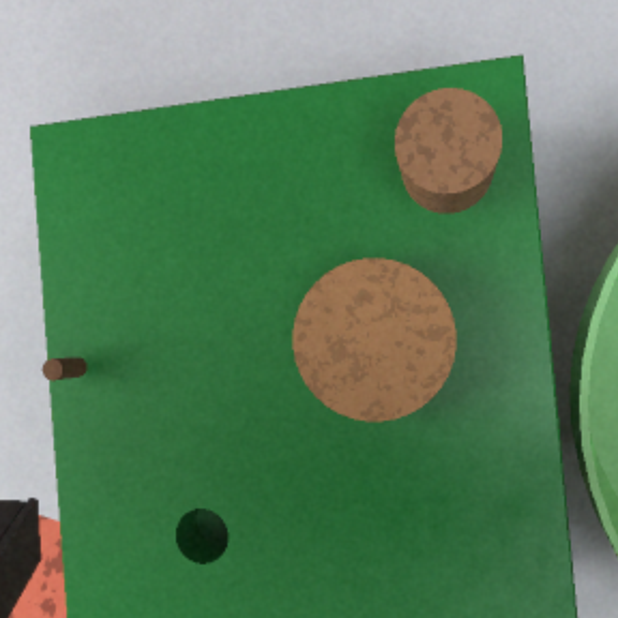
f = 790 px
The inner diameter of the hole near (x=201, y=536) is 1.2 centimeters.
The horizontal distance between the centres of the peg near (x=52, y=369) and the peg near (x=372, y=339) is 6.9 centimeters.
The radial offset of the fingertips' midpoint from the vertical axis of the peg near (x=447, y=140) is 6.7 centimeters.
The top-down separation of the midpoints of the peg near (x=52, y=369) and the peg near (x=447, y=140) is 9.3 centimeters.
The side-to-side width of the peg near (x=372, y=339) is 3.3 centimeters.
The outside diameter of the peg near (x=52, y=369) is 0.5 centimeters.
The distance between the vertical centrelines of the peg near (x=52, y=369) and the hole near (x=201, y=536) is 4.7 centimeters.
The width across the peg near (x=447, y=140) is 1.9 centimeters.
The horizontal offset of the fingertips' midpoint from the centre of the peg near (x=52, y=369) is 7.3 centimeters.
